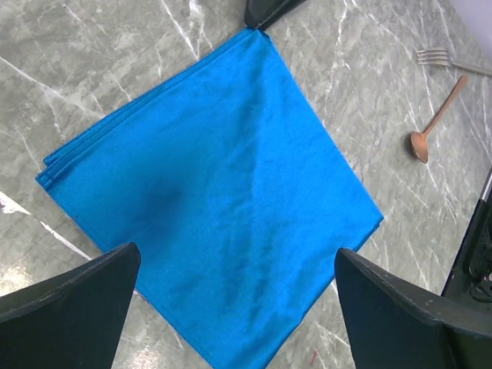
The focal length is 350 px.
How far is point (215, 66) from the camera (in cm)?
32.1
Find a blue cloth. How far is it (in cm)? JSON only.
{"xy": [217, 172], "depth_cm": 30.8}
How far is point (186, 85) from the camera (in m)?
0.30
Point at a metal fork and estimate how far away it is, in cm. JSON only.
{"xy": [429, 56], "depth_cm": 47.7}
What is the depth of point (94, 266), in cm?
11.4
